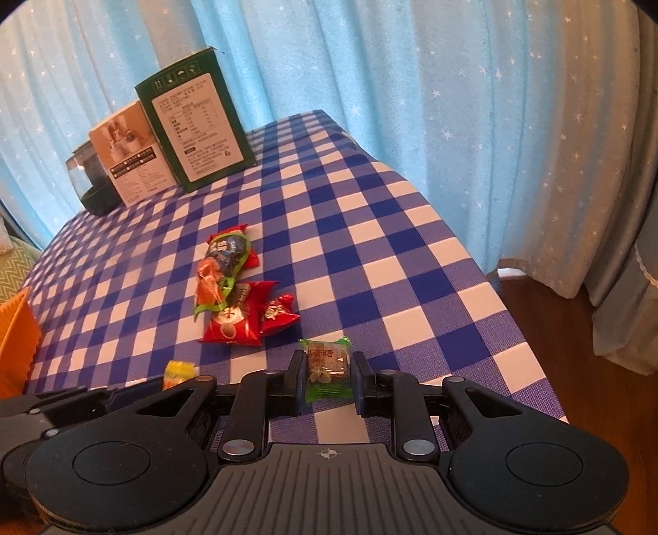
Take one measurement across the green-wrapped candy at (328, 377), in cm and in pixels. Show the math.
Real size ≈ 2.7 cm
Opposite edges: (325, 341), (330, 398)
Size in the image = √((330 − 325)² + (398 − 341)²) = 57 px
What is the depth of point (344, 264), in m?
0.258
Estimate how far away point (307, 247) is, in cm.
28.6
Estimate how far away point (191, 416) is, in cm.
6.7
